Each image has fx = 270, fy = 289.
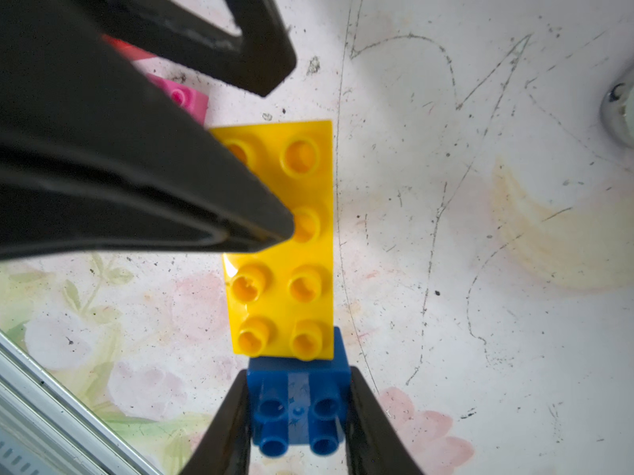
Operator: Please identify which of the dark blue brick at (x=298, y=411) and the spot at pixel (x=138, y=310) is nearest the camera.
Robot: The closer one is the dark blue brick at (x=298, y=411).
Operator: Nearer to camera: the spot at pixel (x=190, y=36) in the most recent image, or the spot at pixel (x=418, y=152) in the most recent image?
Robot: The spot at pixel (x=190, y=36) in the most recent image is closest.
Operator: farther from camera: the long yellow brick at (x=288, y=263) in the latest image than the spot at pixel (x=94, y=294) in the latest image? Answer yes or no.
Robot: no
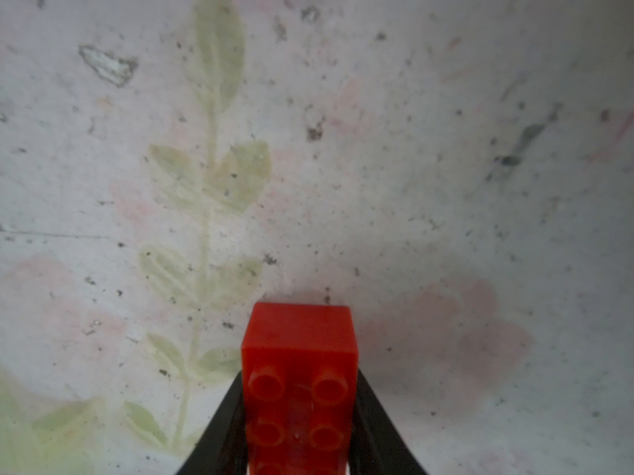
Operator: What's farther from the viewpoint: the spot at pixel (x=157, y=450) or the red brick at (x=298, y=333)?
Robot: the spot at pixel (x=157, y=450)
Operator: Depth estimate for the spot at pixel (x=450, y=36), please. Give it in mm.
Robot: I'd say 64 mm.
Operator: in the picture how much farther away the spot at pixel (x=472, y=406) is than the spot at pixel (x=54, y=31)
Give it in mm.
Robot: Roughly 40 mm farther from the camera.
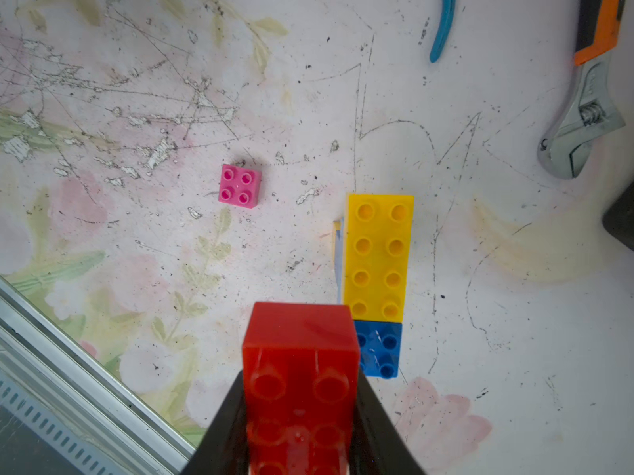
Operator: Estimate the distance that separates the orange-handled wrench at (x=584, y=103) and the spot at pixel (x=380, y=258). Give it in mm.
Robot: It comes to 226 mm.
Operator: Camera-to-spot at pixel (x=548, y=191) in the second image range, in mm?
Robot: Close to 77 mm.
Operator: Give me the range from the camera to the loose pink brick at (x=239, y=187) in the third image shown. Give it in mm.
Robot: Its depth is about 228 mm.
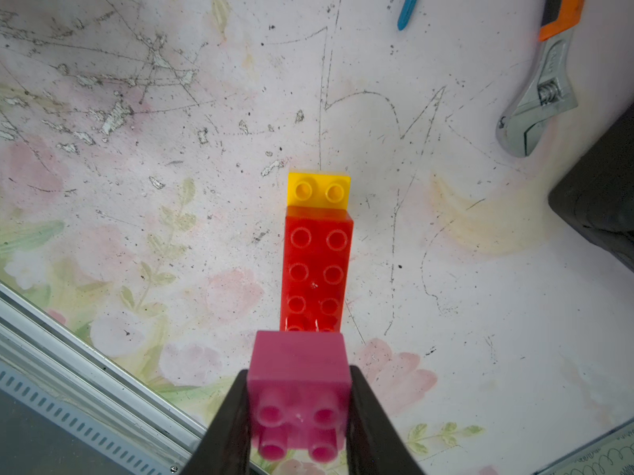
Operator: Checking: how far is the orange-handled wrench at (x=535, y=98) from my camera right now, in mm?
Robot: I'd say 228 mm.
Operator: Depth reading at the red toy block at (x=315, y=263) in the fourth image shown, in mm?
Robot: The red toy block at (x=315, y=263) in the fourth image shown sits about 126 mm away.
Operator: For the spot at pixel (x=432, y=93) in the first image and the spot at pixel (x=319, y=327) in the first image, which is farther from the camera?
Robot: The spot at pixel (x=432, y=93) in the first image is more distant.
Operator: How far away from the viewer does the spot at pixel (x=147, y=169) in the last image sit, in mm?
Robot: Close to 236 mm.
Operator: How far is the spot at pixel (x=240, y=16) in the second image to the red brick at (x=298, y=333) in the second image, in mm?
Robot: That's roughly 78 mm.
